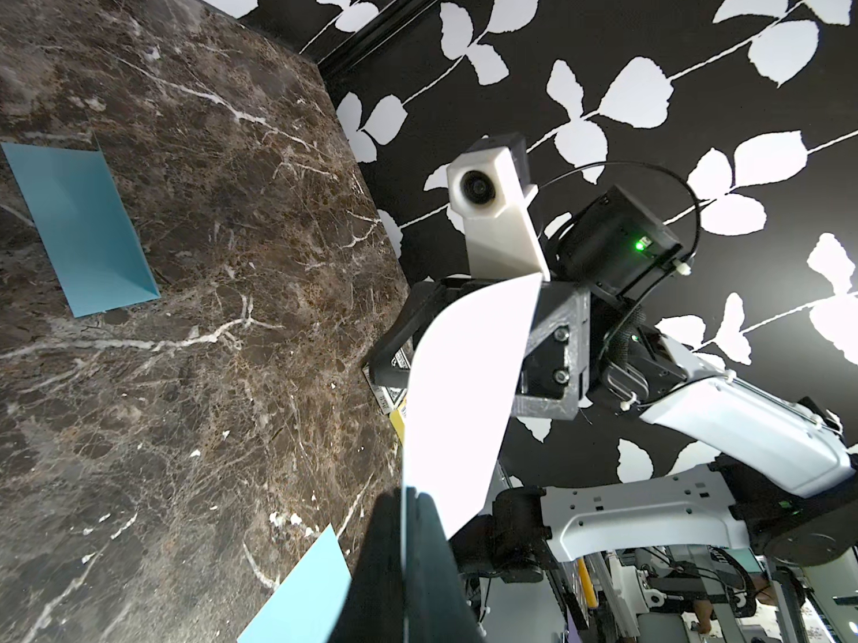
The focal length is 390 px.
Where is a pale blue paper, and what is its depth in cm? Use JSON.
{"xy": [64, 179], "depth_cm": 28.1}
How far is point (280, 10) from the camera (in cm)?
60.9
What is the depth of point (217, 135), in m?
0.44
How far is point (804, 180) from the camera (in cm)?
57.8
